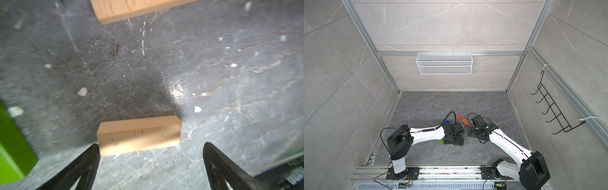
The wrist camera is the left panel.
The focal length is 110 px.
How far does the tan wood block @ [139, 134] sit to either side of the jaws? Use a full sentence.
The off-center distance of the tan wood block @ [139, 134] from the gripper centerline is 10 millimeters to the left.
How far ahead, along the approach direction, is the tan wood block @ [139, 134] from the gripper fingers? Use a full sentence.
Ignoring sideways offset, the tan wood block @ [139, 134] is ahead of the fingertips along the approach axis by 6 millimeters.
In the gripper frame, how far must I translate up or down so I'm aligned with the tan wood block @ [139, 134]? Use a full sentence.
The gripper's vertical error to the tan wood block @ [139, 134], expressed in its own frame, is 13 millimeters up.
